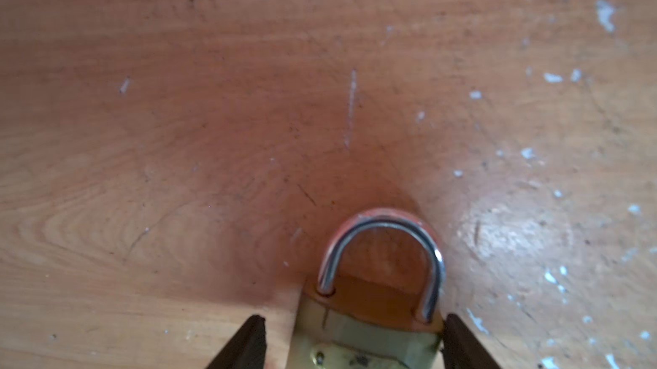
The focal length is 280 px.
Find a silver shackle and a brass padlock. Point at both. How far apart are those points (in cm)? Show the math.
Silver shackle: at (375, 218), depth ≈ 8.8 cm
Brass padlock: at (364, 343), depth ≈ 8.9 cm
Offset in the image plane ≈ 3.7 cm
Depth offset = 8.9 − 8.8 = 0.1 cm
Distance = √(offset in the image plane² + depth offset²) = √(3.7² + 0.1²) = 3.7 cm
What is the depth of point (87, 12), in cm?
8.8
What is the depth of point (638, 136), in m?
0.082
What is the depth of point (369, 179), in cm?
9.3
